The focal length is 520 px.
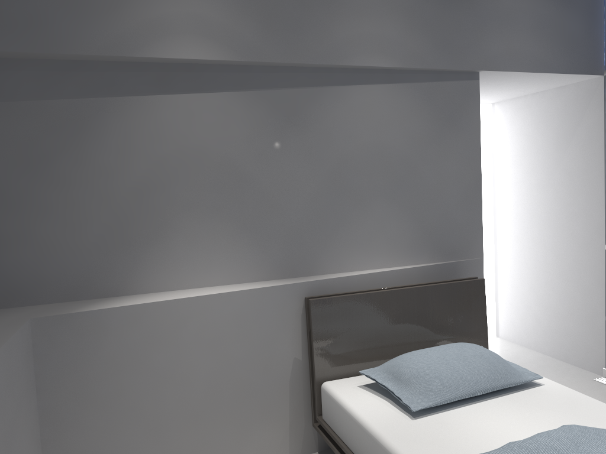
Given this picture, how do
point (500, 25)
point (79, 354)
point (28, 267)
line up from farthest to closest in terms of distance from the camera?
1. point (500, 25)
2. point (28, 267)
3. point (79, 354)

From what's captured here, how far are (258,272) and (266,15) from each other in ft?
4.22

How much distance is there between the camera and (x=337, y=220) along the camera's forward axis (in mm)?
2834

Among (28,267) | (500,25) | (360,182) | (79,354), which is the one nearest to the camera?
(79,354)

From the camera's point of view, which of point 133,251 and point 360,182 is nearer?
point 133,251

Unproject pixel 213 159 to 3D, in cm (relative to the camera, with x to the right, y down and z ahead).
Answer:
(-44, -34, 260)

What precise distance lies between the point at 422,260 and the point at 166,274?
1.43 m

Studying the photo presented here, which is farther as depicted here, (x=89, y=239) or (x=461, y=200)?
(x=461, y=200)

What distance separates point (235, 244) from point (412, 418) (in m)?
1.17

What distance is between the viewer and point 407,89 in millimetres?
2927

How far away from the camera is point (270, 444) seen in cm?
261

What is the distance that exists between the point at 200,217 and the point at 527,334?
2953mm

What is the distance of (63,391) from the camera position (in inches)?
86.1

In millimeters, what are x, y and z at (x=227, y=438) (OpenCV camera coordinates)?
(-361, 1012, 2510)

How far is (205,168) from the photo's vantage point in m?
2.59

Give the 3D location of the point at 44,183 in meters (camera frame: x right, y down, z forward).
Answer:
(-1.16, -0.20, 2.36)

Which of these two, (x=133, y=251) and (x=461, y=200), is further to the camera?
(x=461, y=200)

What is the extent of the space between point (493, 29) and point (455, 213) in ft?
3.60

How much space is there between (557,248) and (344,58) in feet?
7.37

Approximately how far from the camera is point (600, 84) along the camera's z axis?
3413 millimetres

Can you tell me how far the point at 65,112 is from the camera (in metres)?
2.37

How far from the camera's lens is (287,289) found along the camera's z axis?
2.61 m

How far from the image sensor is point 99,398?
2251mm
